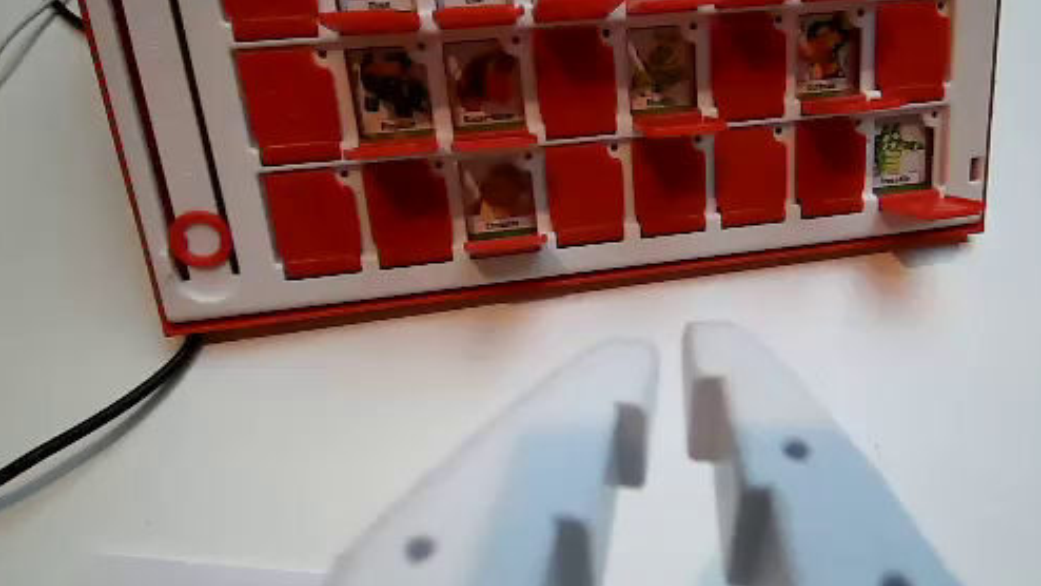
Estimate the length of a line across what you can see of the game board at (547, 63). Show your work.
Actual size ≈ 30.7 cm
Edge pixels: (97, 63), (993, 63)
Apparent size = 993 − 97 = 896 px
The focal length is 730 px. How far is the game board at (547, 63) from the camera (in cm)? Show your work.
Depth = focal length × actual size / apparent size = 730 × 30.7 / 896 = 25.0 cm
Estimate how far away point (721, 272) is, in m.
0.286
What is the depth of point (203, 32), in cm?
22.8
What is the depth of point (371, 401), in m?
0.252
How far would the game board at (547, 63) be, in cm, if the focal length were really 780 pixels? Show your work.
Depth = focal length × actual size / apparent size = 780 × 30.7 / 896 = 26.7 cm
